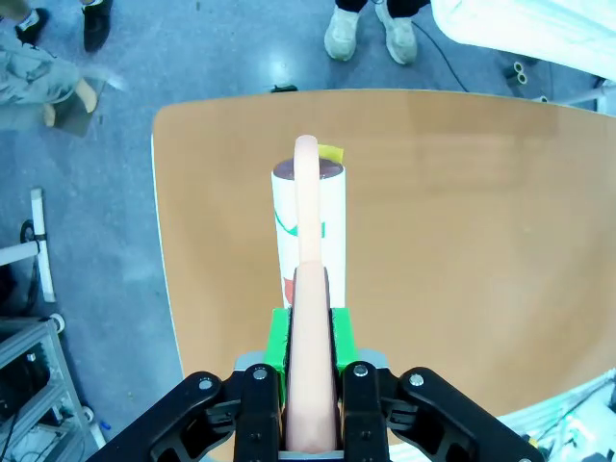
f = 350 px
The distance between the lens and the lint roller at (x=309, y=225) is 145 millimeters.
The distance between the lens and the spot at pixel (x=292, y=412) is 95 millimeters.
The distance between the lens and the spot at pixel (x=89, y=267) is 1245 millimeters.
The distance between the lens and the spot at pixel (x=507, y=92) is 1255 millimeters.
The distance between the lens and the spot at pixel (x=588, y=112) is 489 millimeters.
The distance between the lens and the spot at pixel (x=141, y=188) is 1225 millimeters.
